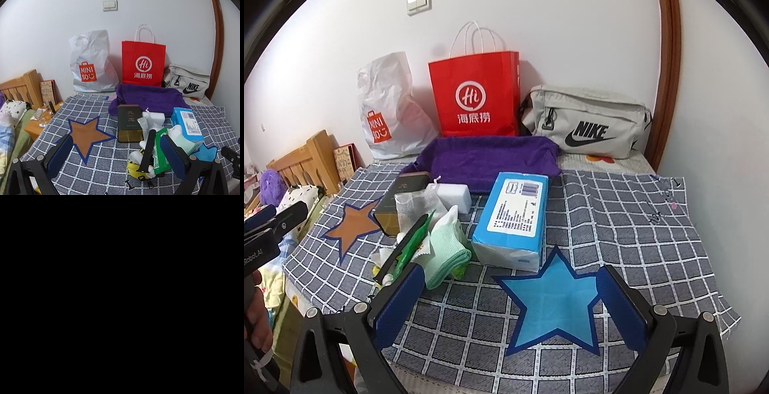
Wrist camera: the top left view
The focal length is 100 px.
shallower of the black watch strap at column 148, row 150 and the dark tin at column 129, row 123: the black watch strap
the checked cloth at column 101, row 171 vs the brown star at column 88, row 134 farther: the brown star
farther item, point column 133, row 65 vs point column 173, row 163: point column 133, row 65
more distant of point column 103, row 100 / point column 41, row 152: point column 103, row 100
